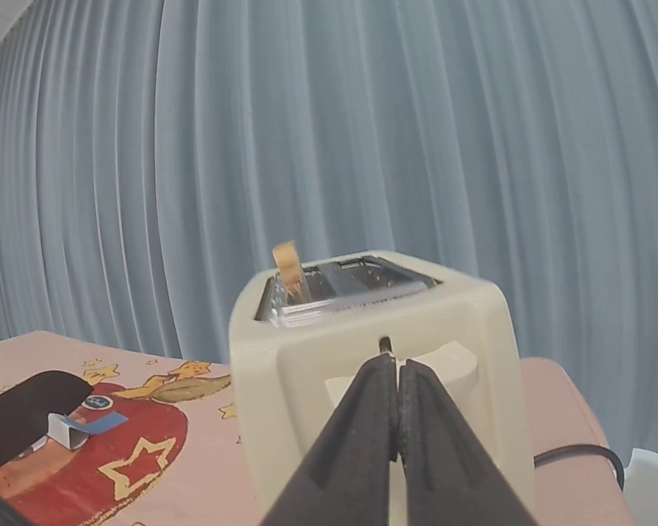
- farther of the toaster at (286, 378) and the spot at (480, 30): the spot at (480, 30)
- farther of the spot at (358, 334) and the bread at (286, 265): the bread at (286, 265)
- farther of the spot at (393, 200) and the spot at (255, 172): the spot at (255, 172)
